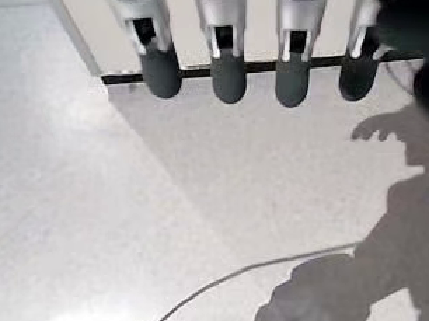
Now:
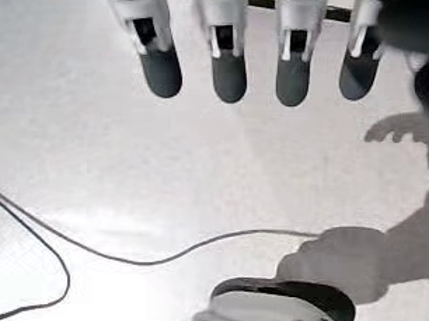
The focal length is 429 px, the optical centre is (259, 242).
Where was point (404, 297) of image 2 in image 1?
[388, 316]
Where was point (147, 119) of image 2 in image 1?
[89, 211]
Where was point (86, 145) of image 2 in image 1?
[29, 256]
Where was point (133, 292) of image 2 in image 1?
out of view
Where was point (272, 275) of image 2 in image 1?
out of view
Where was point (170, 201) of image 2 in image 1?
[128, 288]
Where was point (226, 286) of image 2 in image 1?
out of view
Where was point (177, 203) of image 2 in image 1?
[136, 289]
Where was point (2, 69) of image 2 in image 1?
out of view
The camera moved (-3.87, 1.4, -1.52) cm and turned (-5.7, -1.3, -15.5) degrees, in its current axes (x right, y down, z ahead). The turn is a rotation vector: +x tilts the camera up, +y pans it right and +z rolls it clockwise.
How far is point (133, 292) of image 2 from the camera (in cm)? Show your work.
Match in image 1: out of view, so can't triangulate
Estimated depth ≈ 55.3 cm
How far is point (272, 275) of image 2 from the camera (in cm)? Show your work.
Match in image 1: out of view, so can't triangulate
Estimated depth ≈ 56.9 cm
